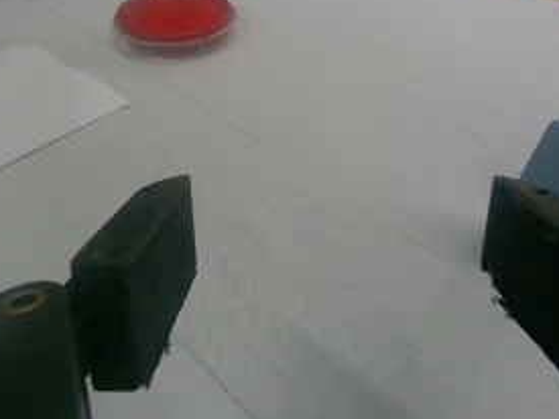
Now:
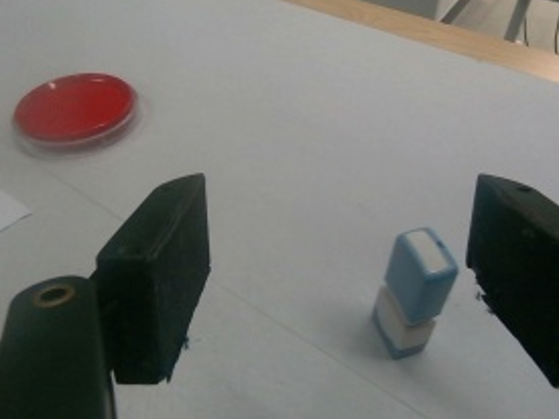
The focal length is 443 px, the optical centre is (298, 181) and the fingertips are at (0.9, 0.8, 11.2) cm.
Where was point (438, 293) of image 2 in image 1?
out of view
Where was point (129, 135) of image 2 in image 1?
[226, 45]
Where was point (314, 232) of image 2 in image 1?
[420, 148]
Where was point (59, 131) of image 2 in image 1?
[159, 33]
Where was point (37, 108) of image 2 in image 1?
[140, 11]
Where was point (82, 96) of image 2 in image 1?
[183, 5]
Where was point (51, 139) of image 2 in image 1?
[151, 39]
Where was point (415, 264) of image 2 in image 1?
out of view
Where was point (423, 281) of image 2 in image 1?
out of view
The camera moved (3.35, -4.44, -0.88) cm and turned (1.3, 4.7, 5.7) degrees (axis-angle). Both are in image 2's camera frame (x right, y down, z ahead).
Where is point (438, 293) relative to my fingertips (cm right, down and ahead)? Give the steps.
In image 1: out of view, so can't triangulate
Depth ≈ 15.5 cm
Right of the camera = (x - centre x) · depth / focal length = (438 - 298) · 15.5 / 443 = 4.9 cm
Down from the camera = (y - centre y) · depth / focal length = (293 - 181) · 15.5 / 443 = 3.9 cm
From the fingertips = (right, down, depth) - fingertips = (4.9, 3.9, 15.5) - (0.9, 0.8, 11.2) = (4.0, 3.1, 4.3) cm
If I closed now, would that point be between the fingertips? no
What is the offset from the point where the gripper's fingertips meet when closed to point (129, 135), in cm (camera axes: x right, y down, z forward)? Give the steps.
In image 1: (226, 45)
Lens distortion: small
With the camera's turn undone = (226, 45) rotated by (-1.3, -4.7, -5.7) degrees = (176, 63)
Shift in y = 63 - 135 = -72 px
Pixels from centre = 63 - 181 = -118 px
Depth = (focal length · move down - pixels from centre · move ahead) / shift = (443 · (-4.44) - (-118) · (-0.88)) / (-72) = (-1966.92 - 103.84) / (-72) = -2070.76 / (-72) = 28.8 cm
Right of the camera = (x - centre x) · depth / focal length = (129 - 298) · 28.8 / 443 = -11.0 cm
Down from the camera = (y - centre y) · depth / focal length = (135 - 181) · 28.8 / 443 = -3.0 cm
From the fingertips = (right, down, depth) - fingertips = (-11.0, -3.0, 28.8) - (0.9, 0.8, 11.2) = (-11.9, -3.8, 17.6) cm
If I closed now, would that point be between the fingertips? no
